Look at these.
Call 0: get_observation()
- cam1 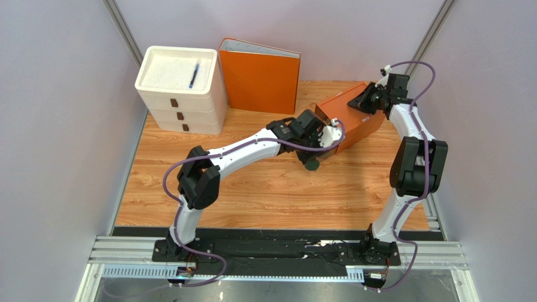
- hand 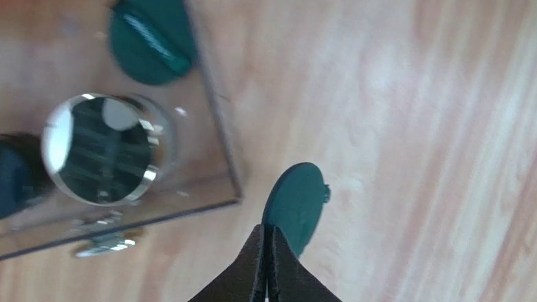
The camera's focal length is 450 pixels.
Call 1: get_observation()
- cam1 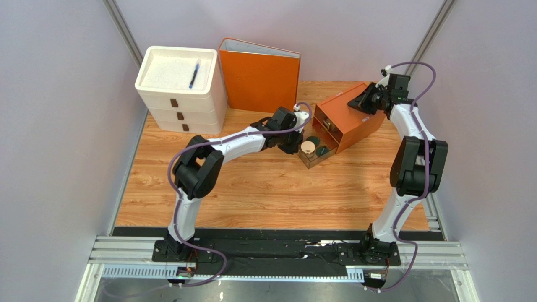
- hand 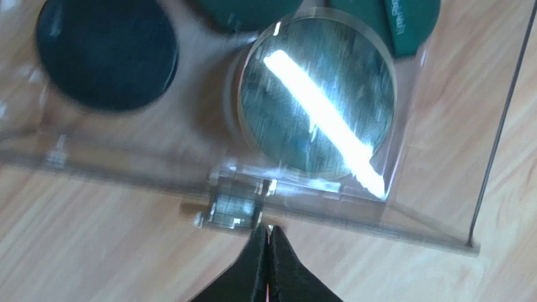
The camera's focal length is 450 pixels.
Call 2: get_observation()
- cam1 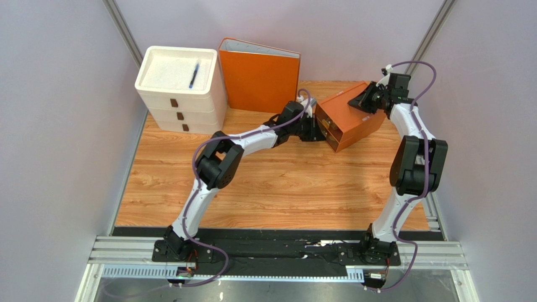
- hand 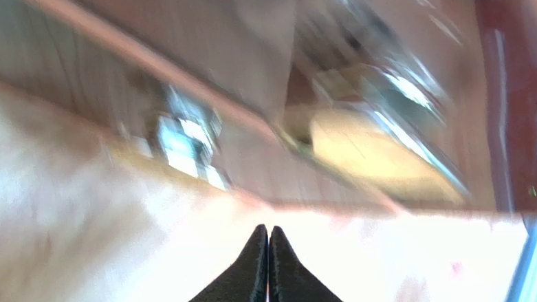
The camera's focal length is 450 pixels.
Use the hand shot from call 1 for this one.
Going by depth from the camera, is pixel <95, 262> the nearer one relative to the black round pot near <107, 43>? No.
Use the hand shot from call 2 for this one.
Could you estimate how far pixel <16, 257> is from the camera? Around 5.6 inches.
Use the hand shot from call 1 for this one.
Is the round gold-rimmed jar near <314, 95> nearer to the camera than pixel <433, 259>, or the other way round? The round gold-rimmed jar near <314, 95>.
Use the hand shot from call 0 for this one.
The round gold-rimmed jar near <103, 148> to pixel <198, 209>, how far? Around 3.0 inches.
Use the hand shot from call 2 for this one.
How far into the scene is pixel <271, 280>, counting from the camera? Around 3.8 inches.
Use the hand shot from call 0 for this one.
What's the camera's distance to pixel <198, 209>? Around 10.6 inches.
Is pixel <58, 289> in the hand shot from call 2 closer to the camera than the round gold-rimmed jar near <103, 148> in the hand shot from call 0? Yes.
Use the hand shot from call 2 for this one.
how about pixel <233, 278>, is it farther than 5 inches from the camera No.
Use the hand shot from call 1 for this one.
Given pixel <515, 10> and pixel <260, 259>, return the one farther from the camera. Pixel <515, 10>.
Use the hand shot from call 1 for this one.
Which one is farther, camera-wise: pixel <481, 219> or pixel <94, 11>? Pixel <481, 219>.
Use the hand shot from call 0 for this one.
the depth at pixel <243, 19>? Around 10.2 inches.
